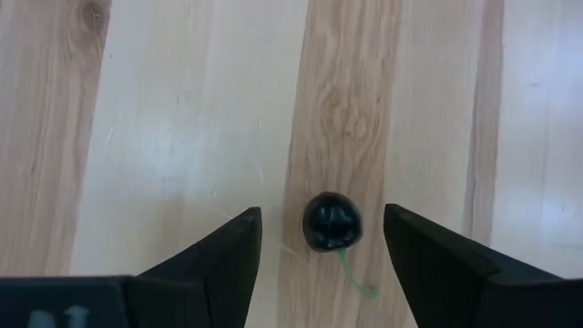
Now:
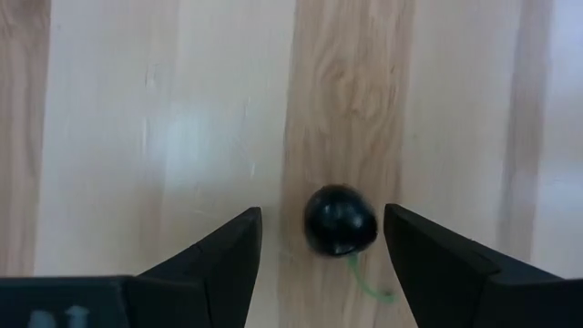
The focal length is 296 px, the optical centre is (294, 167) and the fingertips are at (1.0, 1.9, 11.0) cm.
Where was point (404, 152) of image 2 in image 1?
[387, 169]
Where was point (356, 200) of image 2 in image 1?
[347, 205]
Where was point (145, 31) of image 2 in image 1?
[180, 62]
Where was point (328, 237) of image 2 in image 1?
[322, 234]
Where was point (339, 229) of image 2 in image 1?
[331, 228]
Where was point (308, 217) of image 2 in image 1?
[307, 217]
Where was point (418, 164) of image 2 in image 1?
[398, 179]
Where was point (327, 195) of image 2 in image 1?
[323, 200]
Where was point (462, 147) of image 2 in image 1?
[433, 166]
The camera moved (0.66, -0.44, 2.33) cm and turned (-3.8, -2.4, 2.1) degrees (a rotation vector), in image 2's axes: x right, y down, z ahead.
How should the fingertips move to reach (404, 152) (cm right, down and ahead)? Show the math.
Same point in image 1: (387, 169)
Lens distortion: small
With the camera's turn undone = (387, 169) rotated by (3.8, 2.4, -2.1) degrees = (401, 146)
Shift in y = 146 - 152 = -6 px, too small to triangulate
Depth ≈ 11.8 cm
Right of the camera = (x - centre x) × depth / focal length = (404 - 294) × 11.8 / 296 = 4.4 cm
Down from the camera = (y - centre y) × depth / focal length = (152 - 167) × 11.8 / 296 = -0.6 cm
Offset = (right, down, depth) - fingertips = (4.4, -0.6, 11.8) - (1.0, 1.9, 11.0) = (3.4, -2.5, 0.8) cm
Would closing now pinch that exact spot? no
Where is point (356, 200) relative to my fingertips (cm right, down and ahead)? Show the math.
Same point in image 1: (347, 205)
Lens distortion: small
With the camera's turn undone = (347, 205) rotated by (3.8, 2.4, -2.1) degrees = (361, 183)
Shift in y = 183 - 200 = -17 px
Pixels from centre = 183 - 167 = 16 px
Depth = (focal length × move down - pixels from centre × move ahead) / shift = (296 × (-0.44) - 16 × 2.33) / (-17) = (-130.24 - 37.28) / (-17) = -167.52 / (-17) = 9.9 cm
Right of the camera = (x - centre x) × depth / focal length = (356 - 294) × 9.9 / 296 = 2.1 cm
Down from the camera = (y - centre y) × depth / focal length = (200 - 167) × 9.9 / 296 = 1.1 cm
Offset = (right, down, depth) - fingertips = (2.1, 1.1, 9.9) - (1.0, 1.9, 11.0) = (1.1, -0.8, -1.1) cm
Would closing now pinch that exact spot? maybe
